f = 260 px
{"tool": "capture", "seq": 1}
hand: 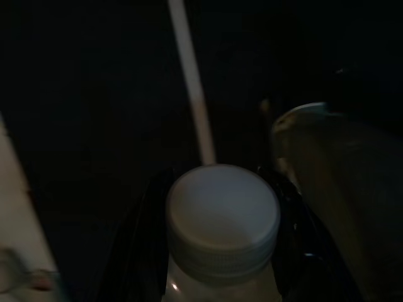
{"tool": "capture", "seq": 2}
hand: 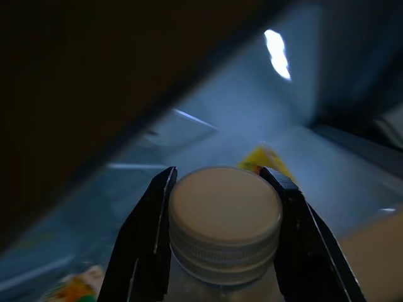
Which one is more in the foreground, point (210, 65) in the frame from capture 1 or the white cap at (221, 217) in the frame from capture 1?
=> the white cap at (221, 217) in the frame from capture 1
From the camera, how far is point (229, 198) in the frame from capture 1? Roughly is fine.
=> ~8cm
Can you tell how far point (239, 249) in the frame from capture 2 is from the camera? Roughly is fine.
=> ~7cm
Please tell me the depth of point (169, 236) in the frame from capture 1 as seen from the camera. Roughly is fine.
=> ~8cm
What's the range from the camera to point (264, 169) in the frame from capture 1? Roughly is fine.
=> ~9cm
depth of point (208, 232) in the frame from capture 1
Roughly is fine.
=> ~7cm
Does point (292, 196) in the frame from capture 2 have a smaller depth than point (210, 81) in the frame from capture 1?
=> yes
